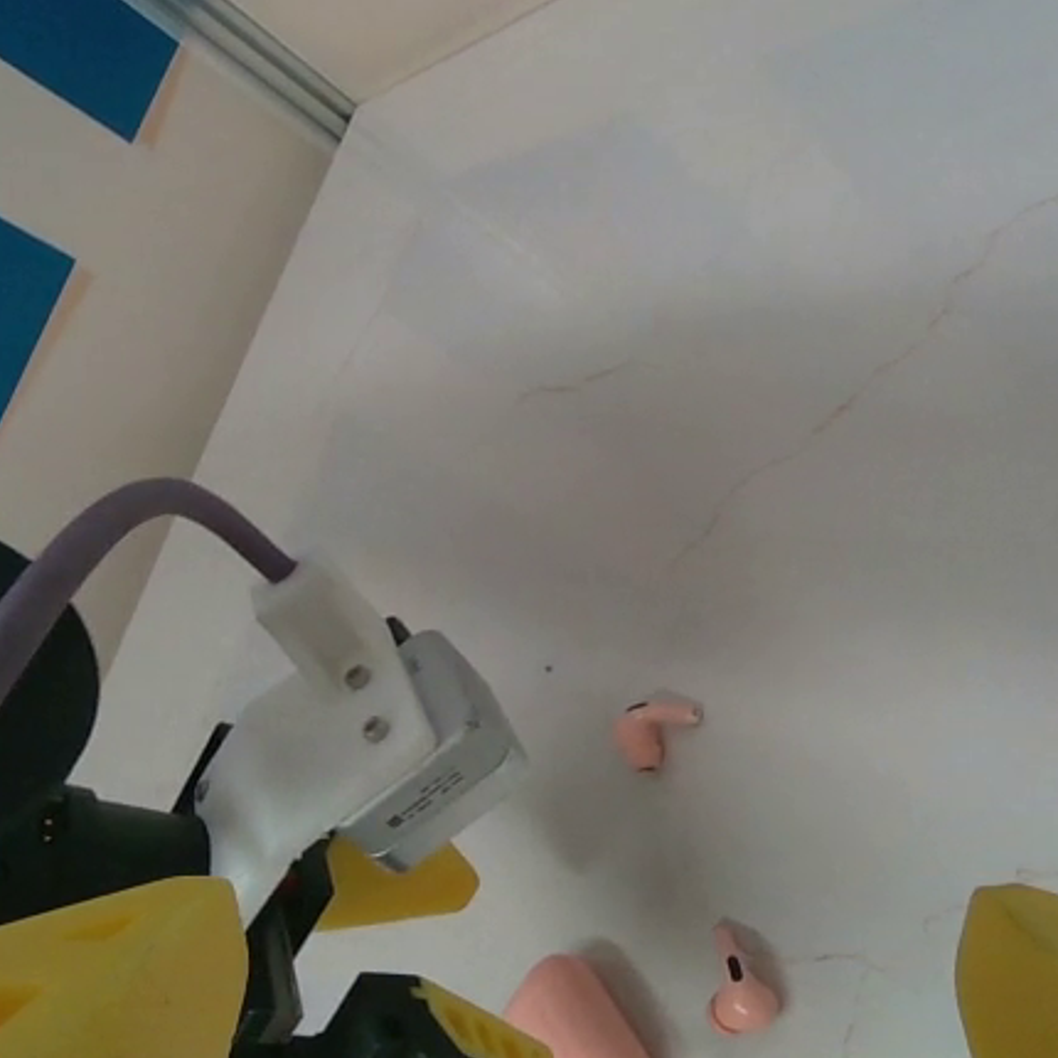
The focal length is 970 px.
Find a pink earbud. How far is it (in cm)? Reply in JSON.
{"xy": [638, 729], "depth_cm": 33.0}
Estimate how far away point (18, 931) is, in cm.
7.8
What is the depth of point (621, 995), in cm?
31.0
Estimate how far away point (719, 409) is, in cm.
37.8
